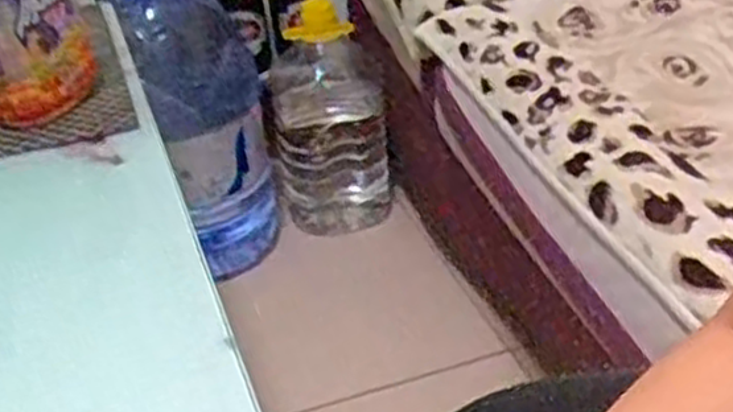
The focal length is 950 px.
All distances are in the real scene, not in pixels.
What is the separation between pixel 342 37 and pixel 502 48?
1.208ft

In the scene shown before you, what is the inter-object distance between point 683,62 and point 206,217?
62.8 centimetres

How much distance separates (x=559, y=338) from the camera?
48.26 inches

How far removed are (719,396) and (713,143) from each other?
1.792 feet

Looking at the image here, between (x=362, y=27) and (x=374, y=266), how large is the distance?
361 millimetres

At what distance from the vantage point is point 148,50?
3.999 feet

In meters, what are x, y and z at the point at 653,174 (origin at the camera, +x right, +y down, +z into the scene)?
(0.231, -0.025, 0.768)

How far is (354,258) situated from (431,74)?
0.419 m

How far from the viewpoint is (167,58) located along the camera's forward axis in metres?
1.260

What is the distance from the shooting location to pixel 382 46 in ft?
4.501

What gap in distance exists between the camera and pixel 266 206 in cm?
132.1

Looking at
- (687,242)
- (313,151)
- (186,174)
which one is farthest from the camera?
(313,151)

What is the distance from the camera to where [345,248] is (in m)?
1.429

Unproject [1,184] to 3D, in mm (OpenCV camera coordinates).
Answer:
(-272, -16, 717)

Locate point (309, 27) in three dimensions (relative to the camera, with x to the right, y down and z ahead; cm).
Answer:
(-7.6, -23.9, 128.4)

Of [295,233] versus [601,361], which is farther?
[295,233]

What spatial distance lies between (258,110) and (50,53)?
0.593 m

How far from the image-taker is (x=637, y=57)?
37.38 inches

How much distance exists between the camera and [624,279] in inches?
29.75

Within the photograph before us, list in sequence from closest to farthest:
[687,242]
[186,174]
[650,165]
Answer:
[687,242], [650,165], [186,174]

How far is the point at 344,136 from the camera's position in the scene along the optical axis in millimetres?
1341

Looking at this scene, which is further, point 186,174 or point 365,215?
point 365,215

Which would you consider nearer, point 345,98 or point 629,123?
point 629,123
